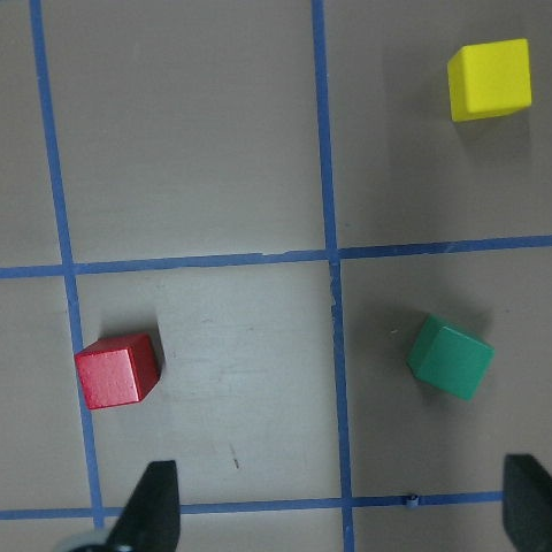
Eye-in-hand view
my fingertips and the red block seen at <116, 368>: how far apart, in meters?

0.321 meters

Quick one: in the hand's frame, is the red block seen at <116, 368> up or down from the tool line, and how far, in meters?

down by 0.048 meters

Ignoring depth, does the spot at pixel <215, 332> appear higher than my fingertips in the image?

yes

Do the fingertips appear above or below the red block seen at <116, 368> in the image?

below

